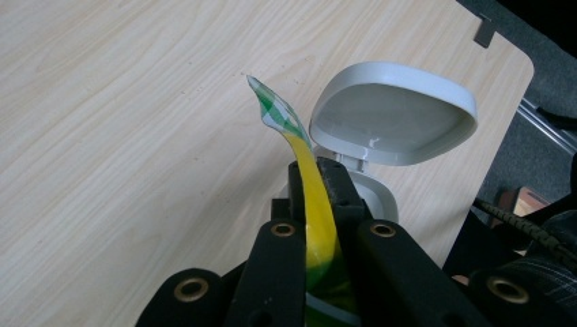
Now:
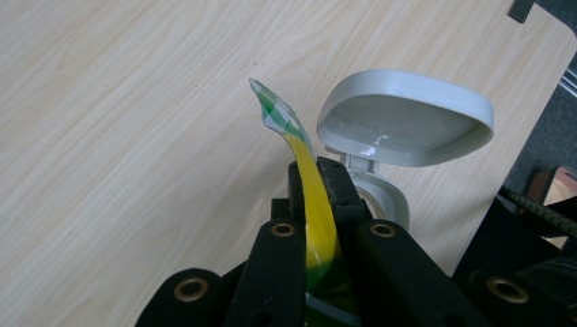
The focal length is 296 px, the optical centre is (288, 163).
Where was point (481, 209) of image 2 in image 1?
[458, 218]
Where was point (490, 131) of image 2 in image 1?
[474, 122]
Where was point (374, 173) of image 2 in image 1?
[365, 173]
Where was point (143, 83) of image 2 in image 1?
[128, 88]
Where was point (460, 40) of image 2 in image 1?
[434, 60]
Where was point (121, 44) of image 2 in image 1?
[107, 49]
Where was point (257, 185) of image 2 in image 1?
[244, 193]
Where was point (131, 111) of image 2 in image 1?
[114, 115]
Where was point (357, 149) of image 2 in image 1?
[347, 149]
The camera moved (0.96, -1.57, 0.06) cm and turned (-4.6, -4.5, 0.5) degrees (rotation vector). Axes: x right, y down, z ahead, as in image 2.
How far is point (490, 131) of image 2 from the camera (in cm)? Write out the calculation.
Match in image 1: (474, 122)
Lens distortion: small
Corrected for the turn = (474, 122) rotated by (4.6, 4.5, -0.5) degrees = (511, 93)
Parallax in y = 93 - 131 = -38 px
Pixels from centre = 93 - 163 = -70 px
Depth = (focal length · move down - pixels from centre · move ahead) / parallax = (296 · (-1.57) - (-70) · 0.06) / (-38) = (-464.72 - (-4.2)) / (-38) = -460.52 / (-38) = 12.1 cm
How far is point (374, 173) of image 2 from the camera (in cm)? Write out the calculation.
Match in image 1: (365, 173)
Lens distortion: small
Corrected for the turn = (365, 173) rotated by (4.6, 4.5, -0.5) degrees = (390, 148)
Parallax in y = 148 - 173 = -25 px
Pixels from centre = 148 - 163 = -15 px
Depth = (focal length · move down - pixels from centre · move ahead) / parallax = (296 · (-1.57) - (-15) · 0.06) / (-25) = (-464.72 - (-0.9)) / (-25) = -463.82 / (-25) = 18.6 cm
